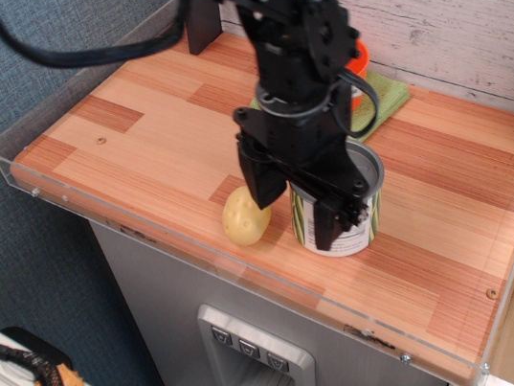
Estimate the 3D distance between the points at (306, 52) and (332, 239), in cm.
12.4
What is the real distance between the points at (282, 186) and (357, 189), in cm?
9.5
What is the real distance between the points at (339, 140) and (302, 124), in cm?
4.3
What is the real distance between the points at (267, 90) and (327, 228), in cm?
9.0
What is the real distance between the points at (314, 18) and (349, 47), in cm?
4.5
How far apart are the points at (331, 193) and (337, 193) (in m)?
0.003
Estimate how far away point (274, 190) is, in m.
0.394
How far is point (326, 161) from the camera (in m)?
0.331
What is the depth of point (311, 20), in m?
0.254
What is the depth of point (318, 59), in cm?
27.3
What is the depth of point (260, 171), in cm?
37.1
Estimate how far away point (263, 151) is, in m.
0.364
